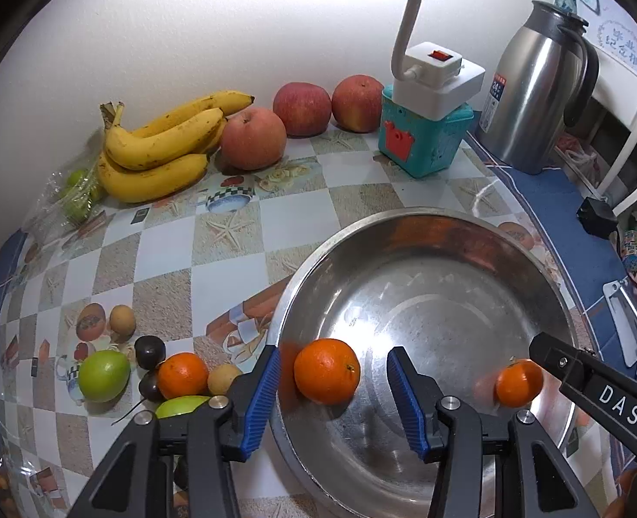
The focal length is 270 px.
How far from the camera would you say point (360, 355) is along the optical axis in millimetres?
170

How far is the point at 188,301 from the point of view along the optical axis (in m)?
0.196

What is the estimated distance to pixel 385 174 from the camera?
26.8 cm

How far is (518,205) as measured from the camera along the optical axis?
0.243 metres

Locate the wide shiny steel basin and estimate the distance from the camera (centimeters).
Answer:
(414, 219), 19.4 centimeters

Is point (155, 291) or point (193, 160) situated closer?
point (155, 291)

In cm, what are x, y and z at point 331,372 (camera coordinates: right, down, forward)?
(0.6, 6.1, 13.4)

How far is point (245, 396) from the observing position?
8.1cm

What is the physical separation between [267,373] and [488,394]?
0.526 ft

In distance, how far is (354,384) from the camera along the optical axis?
0.136 m

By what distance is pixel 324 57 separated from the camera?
0.997ft

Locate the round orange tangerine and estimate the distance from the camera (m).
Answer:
(327,371), 0.134 m

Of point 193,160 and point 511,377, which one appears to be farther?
point 193,160

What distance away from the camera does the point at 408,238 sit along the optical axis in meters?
0.200

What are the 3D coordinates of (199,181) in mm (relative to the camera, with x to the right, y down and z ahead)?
(-138, -92, 278)

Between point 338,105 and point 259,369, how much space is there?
12.21 inches

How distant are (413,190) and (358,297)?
0.137m

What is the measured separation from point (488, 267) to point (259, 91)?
36.5cm

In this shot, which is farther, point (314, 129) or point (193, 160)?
point (314, 129)
